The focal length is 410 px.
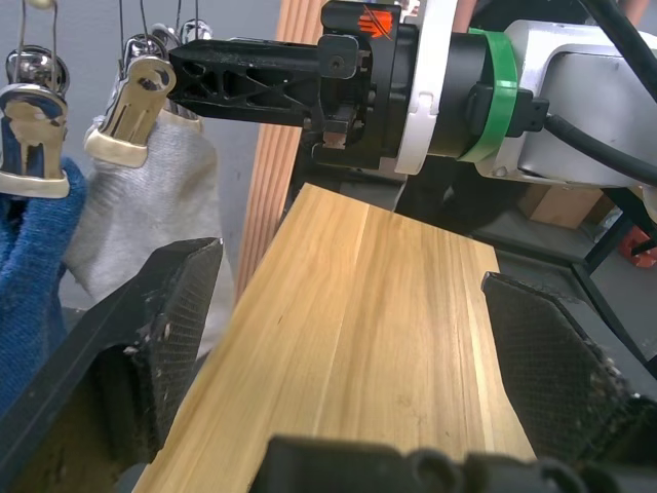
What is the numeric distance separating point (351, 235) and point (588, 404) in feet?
1.456

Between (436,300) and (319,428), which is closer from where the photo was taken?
(319,428)

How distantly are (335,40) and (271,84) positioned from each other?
0.027 meters

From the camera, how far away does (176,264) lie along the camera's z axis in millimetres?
77

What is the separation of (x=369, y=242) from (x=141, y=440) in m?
0.448

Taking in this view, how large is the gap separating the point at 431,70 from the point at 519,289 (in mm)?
79

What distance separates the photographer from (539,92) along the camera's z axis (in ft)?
0.455

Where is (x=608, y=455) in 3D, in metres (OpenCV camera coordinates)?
(0.044, 0.033, 0.062)

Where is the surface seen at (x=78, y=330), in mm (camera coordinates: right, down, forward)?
(-38, 13, 62)

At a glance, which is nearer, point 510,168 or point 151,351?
point 151,351

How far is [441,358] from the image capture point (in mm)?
378

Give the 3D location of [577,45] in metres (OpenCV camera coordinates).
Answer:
(0.083, -0.067, 0.133)

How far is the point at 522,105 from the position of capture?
134mm

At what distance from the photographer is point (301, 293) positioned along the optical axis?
40.0 cm

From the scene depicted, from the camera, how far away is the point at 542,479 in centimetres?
5.0

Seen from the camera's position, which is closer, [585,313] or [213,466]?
[585,313]

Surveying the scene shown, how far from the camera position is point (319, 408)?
30.4 cm

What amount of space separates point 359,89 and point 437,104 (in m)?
0.026

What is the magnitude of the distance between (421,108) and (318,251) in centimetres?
33.5

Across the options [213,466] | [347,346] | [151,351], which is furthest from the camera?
[347,346]

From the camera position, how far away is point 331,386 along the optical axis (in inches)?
12.66

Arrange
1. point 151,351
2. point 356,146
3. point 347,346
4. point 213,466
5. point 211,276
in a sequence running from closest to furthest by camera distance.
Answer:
point 151,351 → point 211,276 → point 356,146 → point 213,466 → point 347,346

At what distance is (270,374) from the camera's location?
315mm
